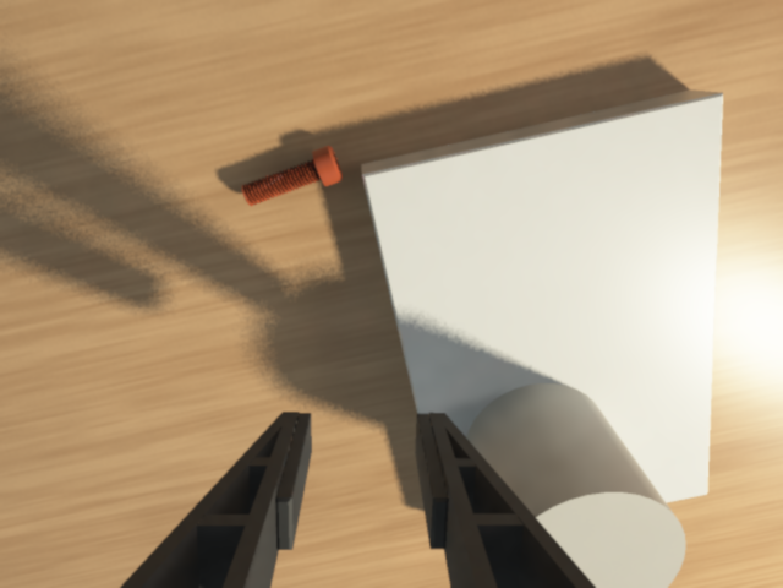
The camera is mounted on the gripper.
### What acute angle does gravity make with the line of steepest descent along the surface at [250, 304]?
90 deg

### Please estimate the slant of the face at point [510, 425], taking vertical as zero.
0 deg

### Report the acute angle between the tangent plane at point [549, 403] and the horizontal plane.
90 deg

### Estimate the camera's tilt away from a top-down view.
24 deg

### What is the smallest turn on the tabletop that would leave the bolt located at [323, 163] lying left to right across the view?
19 deg

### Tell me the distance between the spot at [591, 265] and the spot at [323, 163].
6 cm

